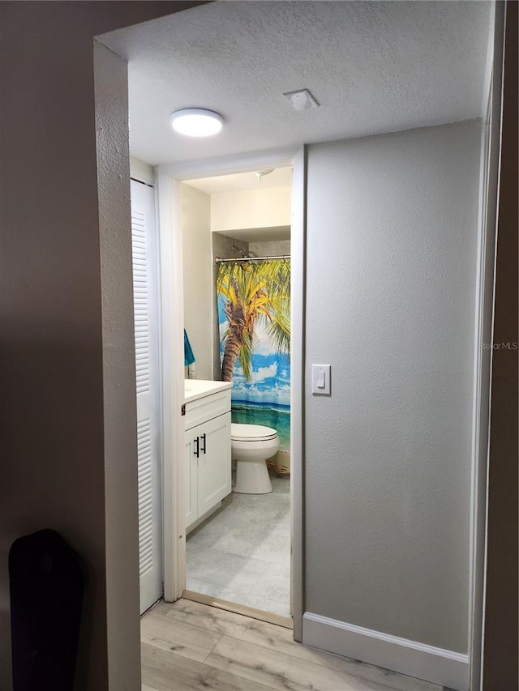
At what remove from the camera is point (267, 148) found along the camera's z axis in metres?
1.92

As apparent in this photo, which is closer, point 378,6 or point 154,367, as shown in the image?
point 378,6

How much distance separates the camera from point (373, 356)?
1.81 meters

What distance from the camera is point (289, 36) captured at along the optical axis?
43.3 inches

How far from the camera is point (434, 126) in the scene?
1.66 metres

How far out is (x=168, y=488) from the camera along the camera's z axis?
2.25m

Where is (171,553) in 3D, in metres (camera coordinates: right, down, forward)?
(-0.45, 1.06, 2.26)

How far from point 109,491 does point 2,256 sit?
743mm

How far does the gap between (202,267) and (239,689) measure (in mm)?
2811

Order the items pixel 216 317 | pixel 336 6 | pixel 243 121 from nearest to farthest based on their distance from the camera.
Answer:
pixel 336 6
pixel 243 121
pixel 216 317

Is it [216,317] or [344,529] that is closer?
[344,529]

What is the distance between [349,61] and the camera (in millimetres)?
1217

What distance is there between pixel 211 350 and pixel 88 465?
2.71 metres

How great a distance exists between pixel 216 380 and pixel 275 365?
57 centimetres

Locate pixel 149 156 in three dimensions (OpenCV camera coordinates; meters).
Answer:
(-0.50, -0.86, 2.03)

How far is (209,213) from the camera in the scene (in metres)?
3.70

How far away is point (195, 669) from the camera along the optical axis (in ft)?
5.94

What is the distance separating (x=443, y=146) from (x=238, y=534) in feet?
8.19

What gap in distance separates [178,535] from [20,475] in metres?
1.17

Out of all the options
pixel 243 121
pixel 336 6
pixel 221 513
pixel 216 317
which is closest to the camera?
pixel 336 6

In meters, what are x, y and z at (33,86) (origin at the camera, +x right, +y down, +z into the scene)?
(-0.62, -0.71, 1.22)

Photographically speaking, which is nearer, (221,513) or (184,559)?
(184,559)

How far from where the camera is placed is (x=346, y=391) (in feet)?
6.10
